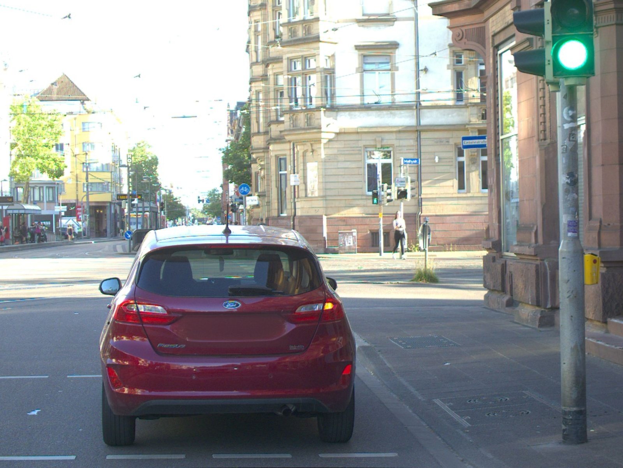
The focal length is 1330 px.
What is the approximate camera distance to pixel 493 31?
68.5ft

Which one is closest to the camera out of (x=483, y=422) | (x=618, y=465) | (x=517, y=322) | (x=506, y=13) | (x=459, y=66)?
(x=618, y=465)

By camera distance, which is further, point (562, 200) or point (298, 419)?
point (562, 200)

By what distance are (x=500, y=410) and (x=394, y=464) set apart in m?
2.18

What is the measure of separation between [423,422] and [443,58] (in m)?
49.4

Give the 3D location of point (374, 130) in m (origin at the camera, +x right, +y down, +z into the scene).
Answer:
(2.80, -4.53, 58.92)

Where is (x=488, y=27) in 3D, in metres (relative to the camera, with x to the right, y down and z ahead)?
(2.76, -3.19, 20.82)

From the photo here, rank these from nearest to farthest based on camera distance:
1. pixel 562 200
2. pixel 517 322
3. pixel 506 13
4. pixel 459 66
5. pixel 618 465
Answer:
pixel 618 465 → pixel 562 200 → pixel 517 322 → pixel 506 13 → pixel 459 66

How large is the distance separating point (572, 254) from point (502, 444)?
7.29 metres

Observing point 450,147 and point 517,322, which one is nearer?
point 517,322

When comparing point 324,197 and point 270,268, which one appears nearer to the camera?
point 270,268

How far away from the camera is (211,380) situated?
8075 mm

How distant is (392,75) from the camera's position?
5947 cm

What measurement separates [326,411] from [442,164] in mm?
50909

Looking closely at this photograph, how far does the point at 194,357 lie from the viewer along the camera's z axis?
8159 millimetres

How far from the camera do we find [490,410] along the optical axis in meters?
10.5

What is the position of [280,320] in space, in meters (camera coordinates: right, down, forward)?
(-0.19, 0.53, 8.19)

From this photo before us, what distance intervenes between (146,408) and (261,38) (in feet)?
226

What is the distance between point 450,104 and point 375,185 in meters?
4.82

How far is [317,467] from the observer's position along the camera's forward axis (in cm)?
833

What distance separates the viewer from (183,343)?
8.13m

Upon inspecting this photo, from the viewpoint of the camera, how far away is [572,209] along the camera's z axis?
16.1m

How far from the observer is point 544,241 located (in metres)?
16.3
